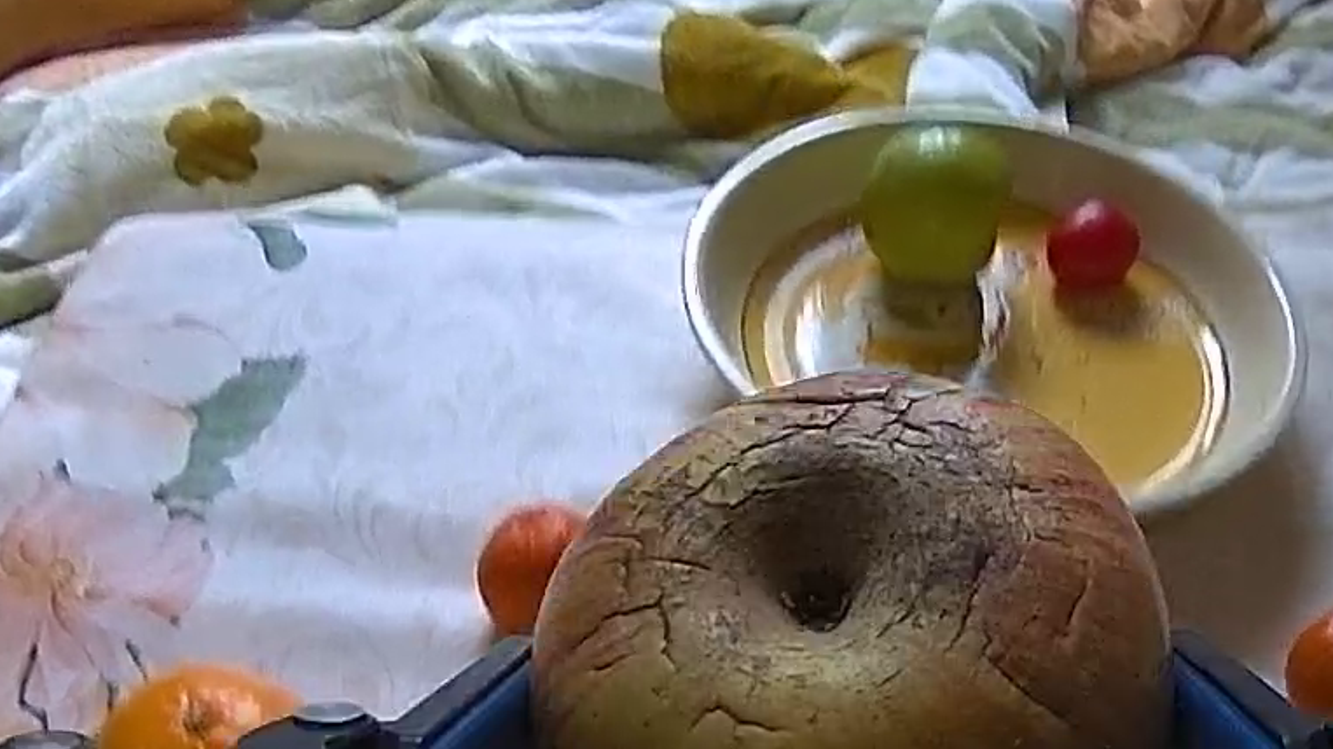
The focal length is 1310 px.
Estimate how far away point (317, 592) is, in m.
0.33
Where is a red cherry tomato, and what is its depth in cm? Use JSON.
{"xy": [1091, 250], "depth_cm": 44.1}
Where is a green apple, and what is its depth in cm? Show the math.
Location: (935, 194)
Edge pixels: (931, 283), (936, 124)
Apparent size = √((936 - 931)² + (283 - 124)²) = 159 px
Actual size ≈ 5.3 cm
Depth = focal length · actual size / apparent size = 1310 · 5.3 / 159 = 43.7 cm
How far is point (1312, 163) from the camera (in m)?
0.89
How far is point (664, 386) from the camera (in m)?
0.40
